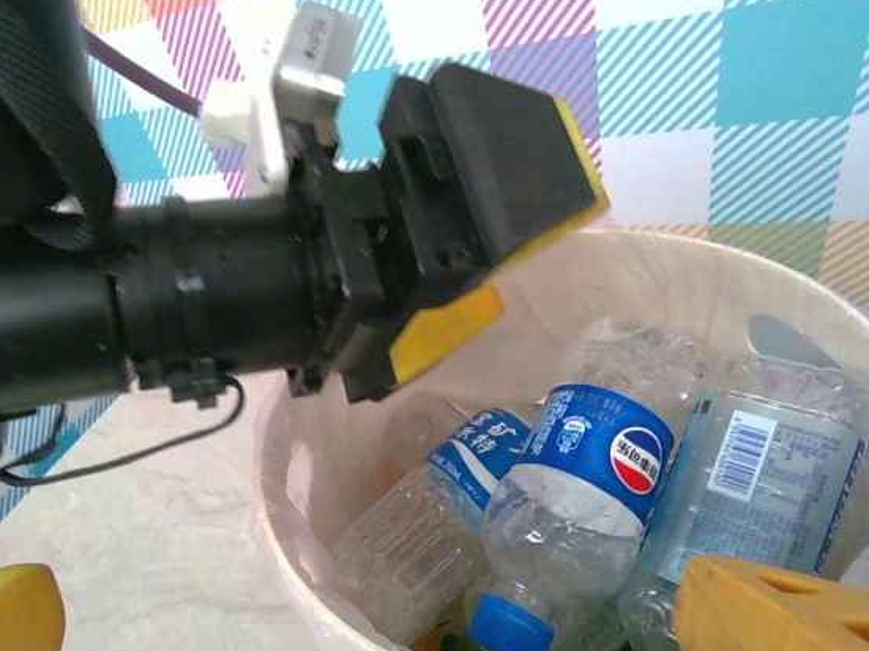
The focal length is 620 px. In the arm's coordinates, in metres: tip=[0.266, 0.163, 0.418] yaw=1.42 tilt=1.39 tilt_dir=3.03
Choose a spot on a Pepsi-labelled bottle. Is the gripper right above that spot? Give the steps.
Pepsi-labelled bottle: at (593, 470)
Going straight down, the gripper lands: below the picture
Offset right in the picture ≈ 0.063 m
Offset up in the picture ≈ 0.116 m
Picture right, in the arm's axes = (cos(yaw), sin(yaw)) = (cos(1.42), sin(1.42)) = (0.150, 0.989)
Picture up, in the arm's axes = (-sin(yaw), cos(yaw)) = (-0.989, 0.150)
Move = offset right × picture right + offset up × picture up = 0.063 × (0.150, 0.989) + 0.116 × (-0.989, 0.150) = (-0.105, 0.080) m
New position = tip + move = (0.266, 0.163) + (-0.105, 0.080) = (0.161, 0.243) m
Length of the move = √((-0.105)² + 0.080²) = 0.132 m
Lined up (within 0.02 m)? 0.132 ≥ 0.02, so no
